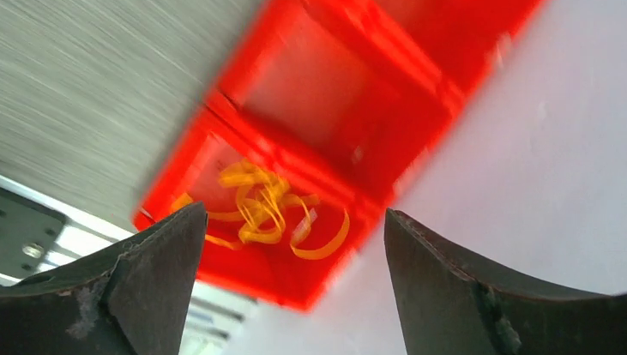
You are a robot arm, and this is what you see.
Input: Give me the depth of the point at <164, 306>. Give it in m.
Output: 0.106
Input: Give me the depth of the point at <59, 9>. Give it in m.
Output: 0.258
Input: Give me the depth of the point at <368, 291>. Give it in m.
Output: 0.324
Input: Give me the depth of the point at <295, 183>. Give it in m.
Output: 0.291
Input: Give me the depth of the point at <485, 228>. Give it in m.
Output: 0.272
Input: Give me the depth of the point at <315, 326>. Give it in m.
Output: 0.349
